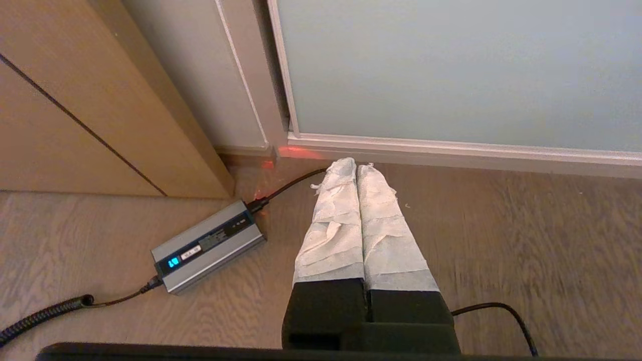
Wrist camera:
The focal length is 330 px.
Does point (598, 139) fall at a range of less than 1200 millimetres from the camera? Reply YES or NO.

YES

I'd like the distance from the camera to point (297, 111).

approx. 667 millimetres

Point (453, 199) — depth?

approx. 748 millimetres

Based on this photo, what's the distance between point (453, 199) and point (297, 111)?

approx. 406 millimetres

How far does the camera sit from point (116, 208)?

approx. 761 millimetres

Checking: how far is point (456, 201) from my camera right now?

approx. 746 millimetres

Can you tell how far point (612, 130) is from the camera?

approx. 644 millimetres

